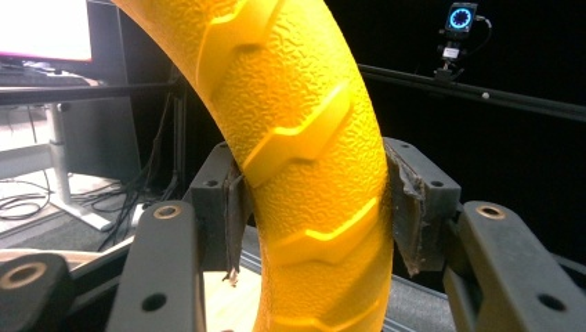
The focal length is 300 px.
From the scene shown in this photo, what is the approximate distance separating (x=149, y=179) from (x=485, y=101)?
5.653 feet

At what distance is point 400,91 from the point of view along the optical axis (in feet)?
3.431

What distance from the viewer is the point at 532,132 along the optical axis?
3.042ft

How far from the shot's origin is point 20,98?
88.7 centimetres

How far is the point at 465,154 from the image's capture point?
3.390 ft

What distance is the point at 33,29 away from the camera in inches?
54.44

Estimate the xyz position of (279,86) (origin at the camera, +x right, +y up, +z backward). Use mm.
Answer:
(-3, 20, -73)

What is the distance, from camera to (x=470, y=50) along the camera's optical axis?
3.042ft

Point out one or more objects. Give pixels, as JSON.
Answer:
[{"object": "ring", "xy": [304, 159]}]

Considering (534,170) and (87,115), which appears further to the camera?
(87,115)

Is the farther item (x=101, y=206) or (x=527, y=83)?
(x=101, y=206)

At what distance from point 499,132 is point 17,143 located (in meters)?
2.310

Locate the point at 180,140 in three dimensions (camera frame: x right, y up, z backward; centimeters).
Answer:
(-59.5, 13.6, -158.0)

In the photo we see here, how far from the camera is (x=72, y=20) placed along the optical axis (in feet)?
4.809

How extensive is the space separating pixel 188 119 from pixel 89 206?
85.1cm

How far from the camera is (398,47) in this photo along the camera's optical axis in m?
1.012

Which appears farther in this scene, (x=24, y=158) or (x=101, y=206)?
(x=101, y=206)

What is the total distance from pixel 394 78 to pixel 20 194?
218.9cm
